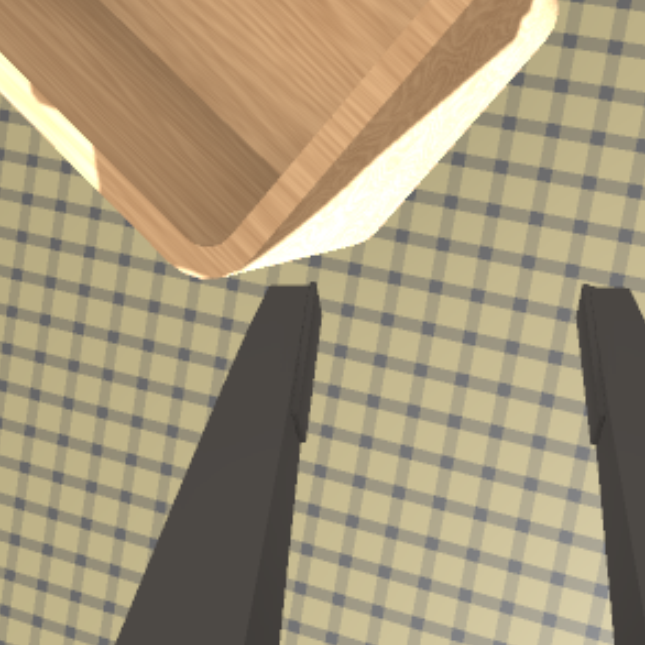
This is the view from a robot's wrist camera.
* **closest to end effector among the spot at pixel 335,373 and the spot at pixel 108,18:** spot at pixel 335,373
